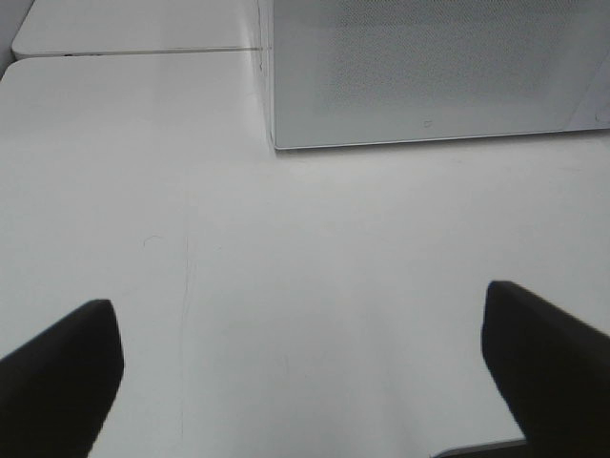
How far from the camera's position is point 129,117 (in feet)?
1.94

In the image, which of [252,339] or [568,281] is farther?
[568,281]

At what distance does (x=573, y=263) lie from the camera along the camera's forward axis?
0.46 metres

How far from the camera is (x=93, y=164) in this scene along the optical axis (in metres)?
0.53

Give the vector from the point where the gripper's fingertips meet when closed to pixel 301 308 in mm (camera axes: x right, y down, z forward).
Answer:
(-1, 58, 298)

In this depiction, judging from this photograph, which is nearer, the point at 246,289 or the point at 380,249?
the point at 246,289

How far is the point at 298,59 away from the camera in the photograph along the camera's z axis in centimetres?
45.0

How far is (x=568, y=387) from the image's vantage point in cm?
8.8

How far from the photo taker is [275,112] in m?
0.50

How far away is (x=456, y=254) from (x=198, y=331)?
10.04 inches

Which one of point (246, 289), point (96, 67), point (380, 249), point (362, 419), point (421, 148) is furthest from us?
point (96, 67)

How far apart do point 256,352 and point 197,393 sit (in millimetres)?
55

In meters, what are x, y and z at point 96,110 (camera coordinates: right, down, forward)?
(-0.262, -0.124, 0.600)

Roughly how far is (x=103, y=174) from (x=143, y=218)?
0.282 feet

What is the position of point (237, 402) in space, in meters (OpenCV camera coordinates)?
(-0.050, 0.149, 0.363)

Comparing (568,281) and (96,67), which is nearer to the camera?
(568,281)

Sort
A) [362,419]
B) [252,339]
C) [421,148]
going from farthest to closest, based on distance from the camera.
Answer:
[421,148] → [252,339] → [362,419]

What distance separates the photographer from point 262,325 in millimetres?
406

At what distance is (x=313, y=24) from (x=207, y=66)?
29.1 cm

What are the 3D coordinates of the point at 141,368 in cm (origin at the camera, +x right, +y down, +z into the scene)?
(-12.9, 12.8, 37.8)

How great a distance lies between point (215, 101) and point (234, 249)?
0.25m

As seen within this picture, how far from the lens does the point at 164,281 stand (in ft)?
1.42

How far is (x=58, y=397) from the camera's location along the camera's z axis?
9.3cm

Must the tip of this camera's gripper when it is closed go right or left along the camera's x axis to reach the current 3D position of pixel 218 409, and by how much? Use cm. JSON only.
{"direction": "left", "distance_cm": 6.4}

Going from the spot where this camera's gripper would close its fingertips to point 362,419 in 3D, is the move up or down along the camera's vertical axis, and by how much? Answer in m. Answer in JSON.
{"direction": "down", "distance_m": 0.127}

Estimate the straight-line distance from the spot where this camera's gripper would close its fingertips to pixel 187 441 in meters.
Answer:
0.27

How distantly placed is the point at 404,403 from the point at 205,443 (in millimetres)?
152
